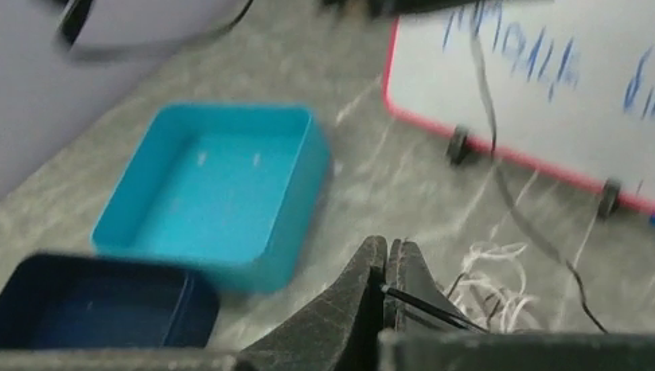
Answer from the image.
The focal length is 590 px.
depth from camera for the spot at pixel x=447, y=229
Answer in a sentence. From the lens, the spot at pixel x=447, y=229 is about 54.0 cm away.
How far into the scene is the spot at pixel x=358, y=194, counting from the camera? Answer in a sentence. The image puts the spot at pixel x=358, y=194 at a depth of 59.3 cm.
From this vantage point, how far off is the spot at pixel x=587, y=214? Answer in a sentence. The depth of the spot at pixel x=587, y=214 is 50.5 cm.
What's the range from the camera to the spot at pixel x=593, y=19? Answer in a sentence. The spot at pixel x=593, y=19 lies at roughly 45.4 cm from the camera.
